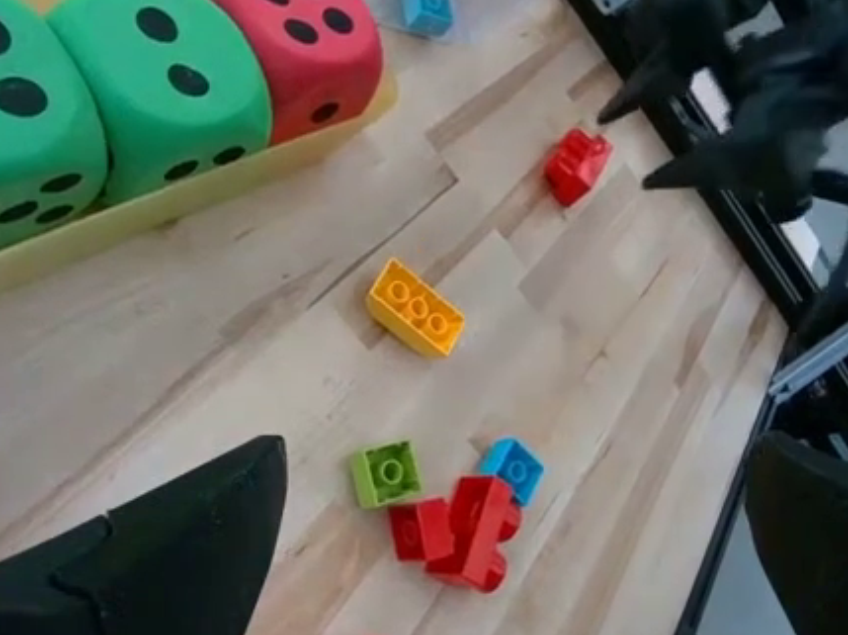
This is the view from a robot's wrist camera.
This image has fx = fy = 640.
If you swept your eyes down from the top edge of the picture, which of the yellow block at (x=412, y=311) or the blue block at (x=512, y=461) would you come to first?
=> the yellow block
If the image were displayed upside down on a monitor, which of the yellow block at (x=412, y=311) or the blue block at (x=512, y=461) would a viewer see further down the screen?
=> the yellow block
